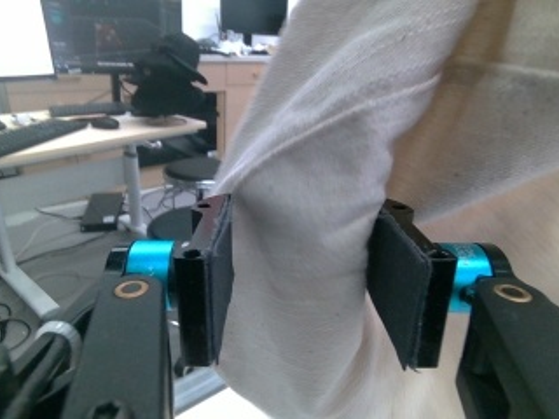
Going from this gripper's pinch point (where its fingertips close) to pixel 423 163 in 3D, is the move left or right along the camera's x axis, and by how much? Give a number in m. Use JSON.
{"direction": "right", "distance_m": 0.047}

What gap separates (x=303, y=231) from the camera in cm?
11.6

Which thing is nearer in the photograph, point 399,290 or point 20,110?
point 399,290

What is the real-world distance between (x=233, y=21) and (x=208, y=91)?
71.5cm

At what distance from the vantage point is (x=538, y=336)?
6.3 cm

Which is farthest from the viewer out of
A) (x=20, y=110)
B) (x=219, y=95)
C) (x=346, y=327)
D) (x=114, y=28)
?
(x=219, y=95)

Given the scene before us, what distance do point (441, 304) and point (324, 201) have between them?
1.70 inches

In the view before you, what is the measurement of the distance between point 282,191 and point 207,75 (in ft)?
8.488

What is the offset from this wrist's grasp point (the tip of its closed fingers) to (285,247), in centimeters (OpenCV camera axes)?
(-0.3, 0.5, 0.9)

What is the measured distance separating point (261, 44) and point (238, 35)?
0.220 metres

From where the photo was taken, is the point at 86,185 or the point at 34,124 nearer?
the point at 34,124

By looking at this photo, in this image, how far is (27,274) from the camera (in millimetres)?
1553

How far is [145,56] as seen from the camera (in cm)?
132.7

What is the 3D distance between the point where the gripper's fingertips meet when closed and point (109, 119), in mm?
1429

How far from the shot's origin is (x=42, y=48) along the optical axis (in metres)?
1.254

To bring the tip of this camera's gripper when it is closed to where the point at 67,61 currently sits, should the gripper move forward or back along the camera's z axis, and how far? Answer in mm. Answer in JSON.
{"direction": "forward", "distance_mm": 1302}

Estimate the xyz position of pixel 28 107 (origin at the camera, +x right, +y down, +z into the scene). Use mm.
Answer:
(-1318, -537, 1921)

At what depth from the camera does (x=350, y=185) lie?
11.1 centimetres

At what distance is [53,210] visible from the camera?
7.018 ft

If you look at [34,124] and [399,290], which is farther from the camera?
[34,124]

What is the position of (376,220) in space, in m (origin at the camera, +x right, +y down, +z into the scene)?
(0.030, 0.004, 0.118)

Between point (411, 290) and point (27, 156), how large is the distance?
3.894 feet

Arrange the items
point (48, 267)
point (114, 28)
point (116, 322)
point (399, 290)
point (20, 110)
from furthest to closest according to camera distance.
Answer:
point (20, 110)
point (48, 267)
point (114, 28)
point (399, 290)
point (116, 322)

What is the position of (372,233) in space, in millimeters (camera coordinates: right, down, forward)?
(29, 7, 121)

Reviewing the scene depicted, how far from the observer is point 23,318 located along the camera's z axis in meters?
1.296

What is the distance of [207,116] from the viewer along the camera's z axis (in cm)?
264.8
